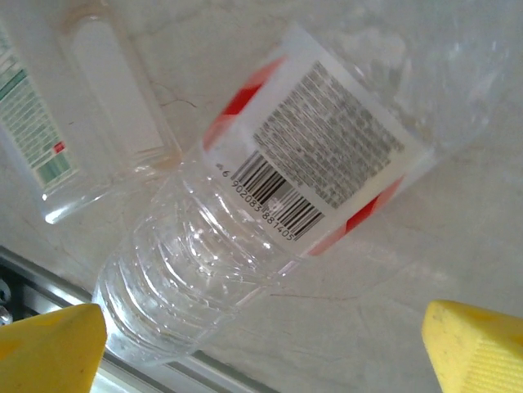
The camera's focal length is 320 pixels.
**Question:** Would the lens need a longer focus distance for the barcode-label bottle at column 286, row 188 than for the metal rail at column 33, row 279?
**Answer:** no

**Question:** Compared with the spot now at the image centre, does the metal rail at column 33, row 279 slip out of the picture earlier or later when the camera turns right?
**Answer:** earlier

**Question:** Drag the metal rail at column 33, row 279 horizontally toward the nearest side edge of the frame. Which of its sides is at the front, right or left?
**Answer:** left

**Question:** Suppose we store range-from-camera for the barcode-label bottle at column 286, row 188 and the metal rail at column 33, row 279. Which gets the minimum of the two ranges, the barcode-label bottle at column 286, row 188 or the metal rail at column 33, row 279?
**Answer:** the barcode-label bottle

